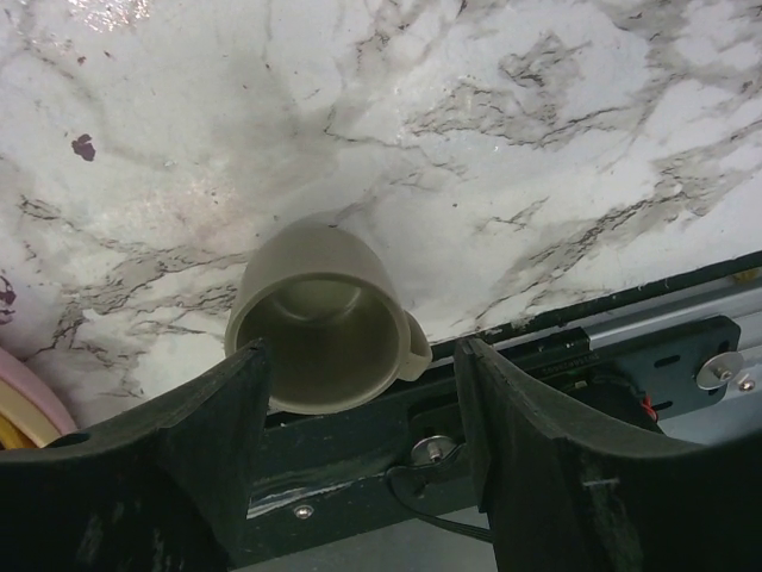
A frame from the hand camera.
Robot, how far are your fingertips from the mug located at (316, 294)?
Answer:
about 71 millimeters
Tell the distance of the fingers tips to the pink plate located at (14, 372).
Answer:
about 152 millimeters
